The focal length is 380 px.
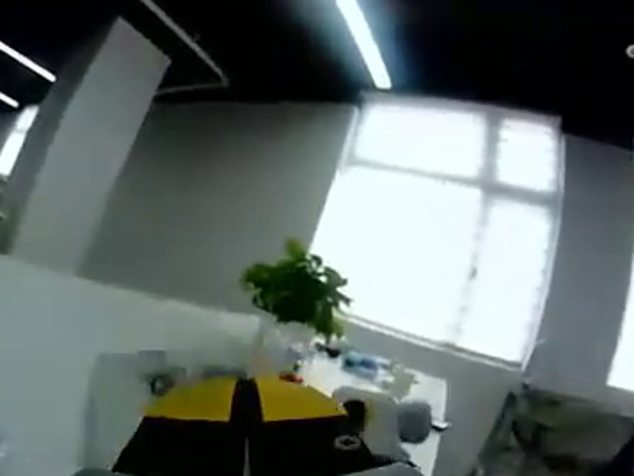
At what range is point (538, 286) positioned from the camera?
224.0cm

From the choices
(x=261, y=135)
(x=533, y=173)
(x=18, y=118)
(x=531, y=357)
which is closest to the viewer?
(x=531, y=357)

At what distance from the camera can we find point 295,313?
1122 millimetres

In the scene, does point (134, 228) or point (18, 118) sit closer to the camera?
point (134, 228)

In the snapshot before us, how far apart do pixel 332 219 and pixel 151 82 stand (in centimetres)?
194.9

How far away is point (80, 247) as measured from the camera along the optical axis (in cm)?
260.9

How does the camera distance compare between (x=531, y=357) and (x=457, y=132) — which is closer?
(x=531, y=357)

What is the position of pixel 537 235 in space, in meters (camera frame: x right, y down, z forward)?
(1.558, 0.016, 2.324)

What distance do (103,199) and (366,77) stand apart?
2.478 metres

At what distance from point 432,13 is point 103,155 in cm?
272.2

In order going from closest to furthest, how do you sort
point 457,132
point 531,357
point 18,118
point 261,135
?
point 531,357, point 457,132, point 261,135, point 18,118

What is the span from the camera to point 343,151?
295.2cm

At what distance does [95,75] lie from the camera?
2.345 metres

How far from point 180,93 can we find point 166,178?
1068 mm

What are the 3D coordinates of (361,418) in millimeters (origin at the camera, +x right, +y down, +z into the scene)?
(38, 132, 255)

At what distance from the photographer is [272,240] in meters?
2.932

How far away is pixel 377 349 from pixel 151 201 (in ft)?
8.249

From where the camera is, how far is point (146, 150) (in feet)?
12.089

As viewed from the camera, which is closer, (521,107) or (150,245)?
(521,107)

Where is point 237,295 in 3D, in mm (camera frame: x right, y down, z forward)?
(-615, 458, 2893)

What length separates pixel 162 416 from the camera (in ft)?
0.280

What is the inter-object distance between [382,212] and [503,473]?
2016 mm

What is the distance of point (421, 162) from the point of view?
2.762 metres
